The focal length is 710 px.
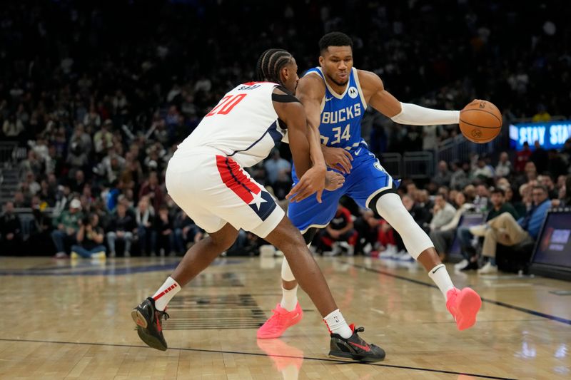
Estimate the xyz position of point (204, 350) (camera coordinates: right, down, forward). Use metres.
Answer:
(-0.47, 0.93, 4.09)

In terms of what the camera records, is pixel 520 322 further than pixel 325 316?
Yes

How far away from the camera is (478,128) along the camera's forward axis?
462cm

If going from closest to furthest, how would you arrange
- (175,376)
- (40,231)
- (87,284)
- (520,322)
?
(175,376), (520,322), (87,284), (40,231)

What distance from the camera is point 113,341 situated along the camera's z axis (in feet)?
14.5

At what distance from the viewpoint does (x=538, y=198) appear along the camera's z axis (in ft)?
30.9

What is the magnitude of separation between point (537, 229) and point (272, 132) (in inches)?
253

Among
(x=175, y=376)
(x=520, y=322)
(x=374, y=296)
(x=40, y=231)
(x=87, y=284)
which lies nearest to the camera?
(x=175, y=376)

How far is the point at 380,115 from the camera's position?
1847cm

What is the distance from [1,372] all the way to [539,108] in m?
15.7

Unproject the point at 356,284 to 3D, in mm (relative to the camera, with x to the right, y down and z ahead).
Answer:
(806, 1077, 8016)

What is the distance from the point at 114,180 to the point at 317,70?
12.6m

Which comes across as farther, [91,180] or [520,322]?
[91,180]

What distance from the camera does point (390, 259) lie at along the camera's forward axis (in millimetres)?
13227

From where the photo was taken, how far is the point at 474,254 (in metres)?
10.2

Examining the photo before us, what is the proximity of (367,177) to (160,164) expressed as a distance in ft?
41.3

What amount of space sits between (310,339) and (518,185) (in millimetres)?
8038

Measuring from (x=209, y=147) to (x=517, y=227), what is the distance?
21.4 feet

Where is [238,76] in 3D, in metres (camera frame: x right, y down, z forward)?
(-1.37, -3.34, 20.78)

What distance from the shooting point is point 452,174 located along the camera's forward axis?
15.2m

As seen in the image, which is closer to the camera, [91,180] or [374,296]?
[374,296]

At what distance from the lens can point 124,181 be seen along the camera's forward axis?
630 inches

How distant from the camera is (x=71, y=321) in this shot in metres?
5.27
